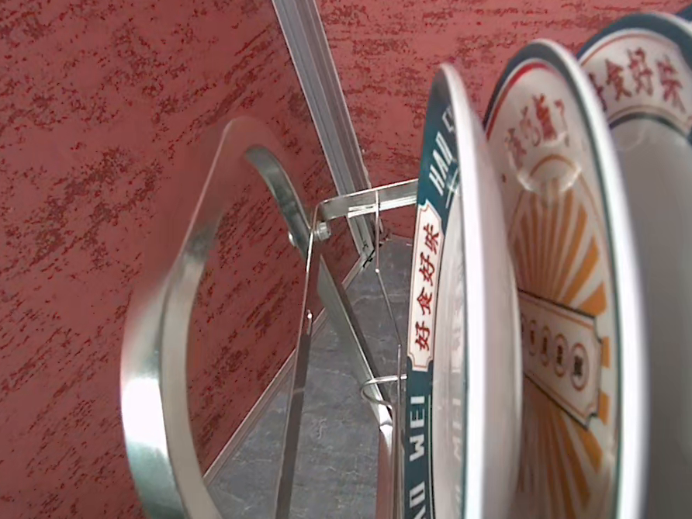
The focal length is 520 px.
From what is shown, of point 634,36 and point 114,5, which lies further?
point 114,5

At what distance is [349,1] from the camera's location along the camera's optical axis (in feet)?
1.880

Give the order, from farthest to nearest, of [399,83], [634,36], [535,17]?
[399,83] → [535,17] → [634,36]

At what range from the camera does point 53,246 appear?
1.476 feet

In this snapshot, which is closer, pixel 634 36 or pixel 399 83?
pixel 634 36

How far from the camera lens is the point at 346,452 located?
0.551 metres

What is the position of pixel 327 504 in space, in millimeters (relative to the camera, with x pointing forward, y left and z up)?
(518, 17, -229)

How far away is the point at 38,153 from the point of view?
1.405ft

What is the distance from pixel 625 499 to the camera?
0.081m

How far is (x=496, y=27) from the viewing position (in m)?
0.495

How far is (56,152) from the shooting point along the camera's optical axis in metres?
0.438

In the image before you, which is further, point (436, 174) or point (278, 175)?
point (278, 175)

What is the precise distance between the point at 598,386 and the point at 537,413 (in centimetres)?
3.0

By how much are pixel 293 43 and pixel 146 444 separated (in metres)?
0.558

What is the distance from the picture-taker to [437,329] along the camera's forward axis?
0.197m

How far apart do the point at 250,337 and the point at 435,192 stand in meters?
0.509

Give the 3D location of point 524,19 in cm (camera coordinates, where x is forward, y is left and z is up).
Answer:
(47.4, -16.4, 20.5)

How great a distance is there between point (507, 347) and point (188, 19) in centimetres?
51.2

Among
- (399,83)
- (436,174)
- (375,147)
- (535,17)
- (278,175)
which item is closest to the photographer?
(436,174)

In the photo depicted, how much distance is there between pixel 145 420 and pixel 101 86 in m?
0.405

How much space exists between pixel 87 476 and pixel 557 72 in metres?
0.545

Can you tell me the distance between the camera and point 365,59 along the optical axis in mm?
611

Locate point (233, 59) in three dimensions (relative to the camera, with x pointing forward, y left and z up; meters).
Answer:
(0.563, 0.116, 0.196)
